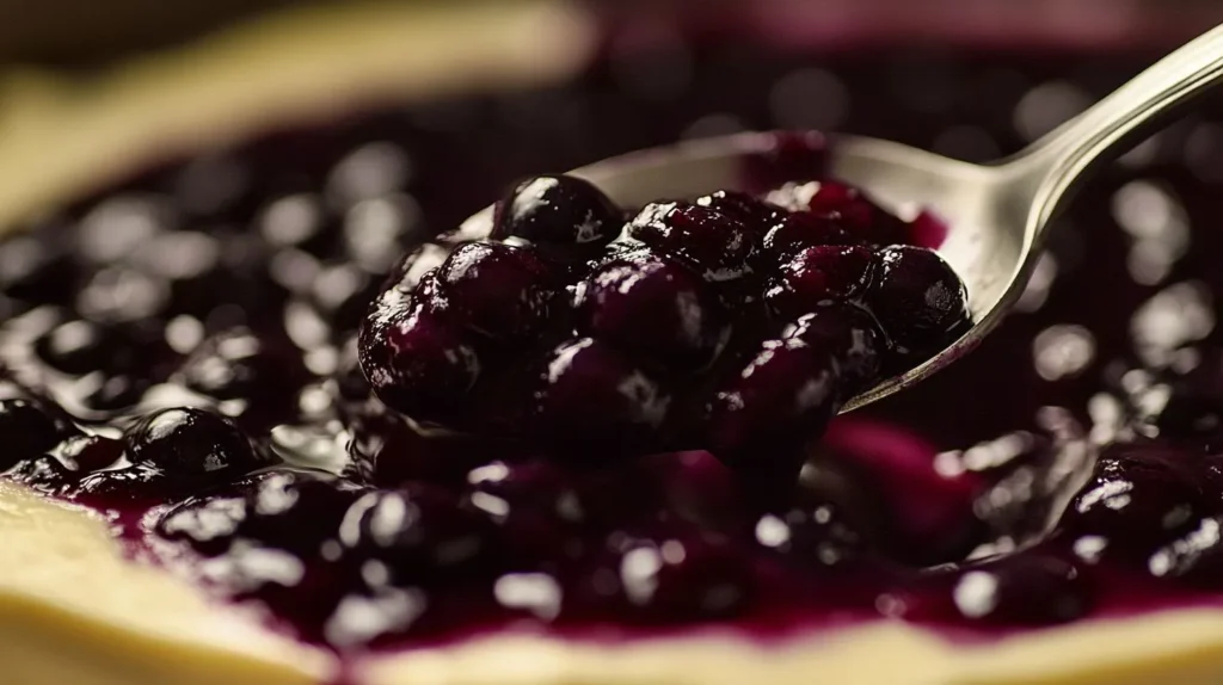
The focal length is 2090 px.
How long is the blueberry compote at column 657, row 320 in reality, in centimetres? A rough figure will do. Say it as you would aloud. Five centimetres.
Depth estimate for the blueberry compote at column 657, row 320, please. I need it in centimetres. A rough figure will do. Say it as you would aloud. Seventeen centimetres.
